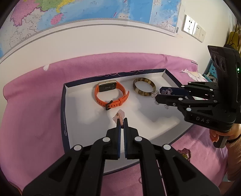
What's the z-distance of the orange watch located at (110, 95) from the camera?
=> 207 millimetres
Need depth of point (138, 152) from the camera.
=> 67 millimetres
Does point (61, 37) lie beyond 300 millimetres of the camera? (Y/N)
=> N
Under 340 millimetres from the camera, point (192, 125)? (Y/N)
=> Y
